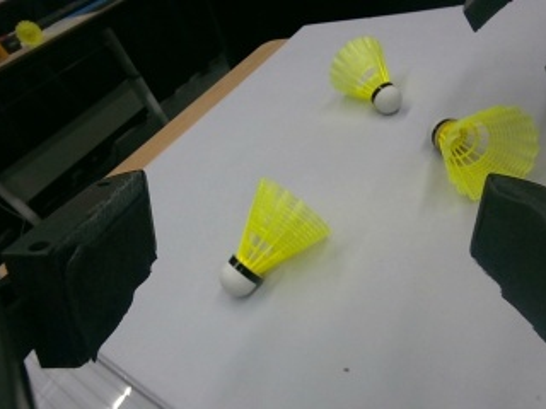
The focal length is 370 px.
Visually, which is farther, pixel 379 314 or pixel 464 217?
pixel 464 217

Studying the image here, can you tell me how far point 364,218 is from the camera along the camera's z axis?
28.1 centimetres

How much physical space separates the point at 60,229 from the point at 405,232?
0.232 meters

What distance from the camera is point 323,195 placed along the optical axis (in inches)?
12.49

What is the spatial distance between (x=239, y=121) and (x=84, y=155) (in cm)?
151.9

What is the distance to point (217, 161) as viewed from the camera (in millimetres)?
419

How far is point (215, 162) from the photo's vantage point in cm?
41.8

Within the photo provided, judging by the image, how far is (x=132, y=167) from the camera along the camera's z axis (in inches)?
20.29

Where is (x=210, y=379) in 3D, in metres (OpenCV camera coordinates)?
(-0.039, 0.109, 0.231)

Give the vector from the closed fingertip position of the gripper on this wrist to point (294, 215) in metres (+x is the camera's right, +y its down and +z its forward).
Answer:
(0.001, 0.005, 0.139)

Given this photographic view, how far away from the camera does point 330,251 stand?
10.67 inches

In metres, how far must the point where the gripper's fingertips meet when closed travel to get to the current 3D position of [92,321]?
0.066

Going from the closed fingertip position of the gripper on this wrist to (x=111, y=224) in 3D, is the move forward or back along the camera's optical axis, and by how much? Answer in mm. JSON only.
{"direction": "back", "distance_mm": 34}

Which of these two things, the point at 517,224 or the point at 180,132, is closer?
the point at 517,224

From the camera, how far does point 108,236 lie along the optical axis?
76 millimetres

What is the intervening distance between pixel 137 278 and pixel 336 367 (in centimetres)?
15.9

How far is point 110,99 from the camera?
1.736 metres

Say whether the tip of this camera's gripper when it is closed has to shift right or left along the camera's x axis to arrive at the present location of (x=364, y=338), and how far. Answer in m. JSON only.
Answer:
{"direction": "right", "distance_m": 0.040}

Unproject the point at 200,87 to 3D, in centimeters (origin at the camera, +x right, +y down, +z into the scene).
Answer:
(-40.0, -64.8, 206.8)

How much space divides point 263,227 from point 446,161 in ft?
0.461

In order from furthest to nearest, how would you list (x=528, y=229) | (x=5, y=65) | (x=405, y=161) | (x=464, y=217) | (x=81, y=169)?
(x=81, y=169), (x=5, y=65), (x=405, y=161), (x=464, y=217), (x=528, y=229)

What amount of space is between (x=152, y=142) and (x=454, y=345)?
1.600 feet

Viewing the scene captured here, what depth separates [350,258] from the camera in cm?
26.0

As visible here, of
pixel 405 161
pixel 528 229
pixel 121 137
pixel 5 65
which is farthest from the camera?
pixel 121 137

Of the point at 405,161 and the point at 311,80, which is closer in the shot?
the point at 405,161

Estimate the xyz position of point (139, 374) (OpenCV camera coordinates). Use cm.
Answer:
(-9.0, 11.5, 25.2)

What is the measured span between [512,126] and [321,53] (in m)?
0.357
